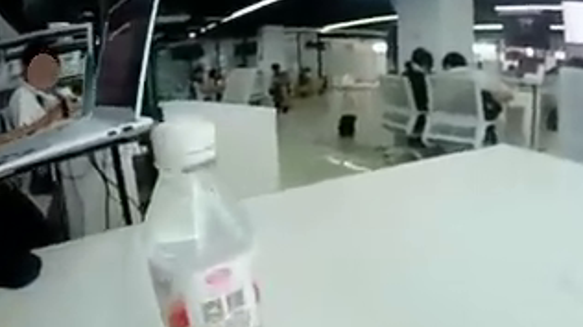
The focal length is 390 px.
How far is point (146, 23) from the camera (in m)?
0.516
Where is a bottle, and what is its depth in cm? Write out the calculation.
Position in the image: (198, 231)
Edge pixels: (146, 236), (247, 225)
Size in the image = sqrt((247 - 146)^2 + (236 - 225)^2) = 102 px
True size: about 5.2 cm
Distance = focal length * true size / size in the image = 390 * 5.2 / 102 = 19.9 cm
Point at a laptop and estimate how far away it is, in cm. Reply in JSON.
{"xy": [117, 87], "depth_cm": 61.4}
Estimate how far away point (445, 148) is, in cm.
268.9
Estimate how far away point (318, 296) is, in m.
0.357
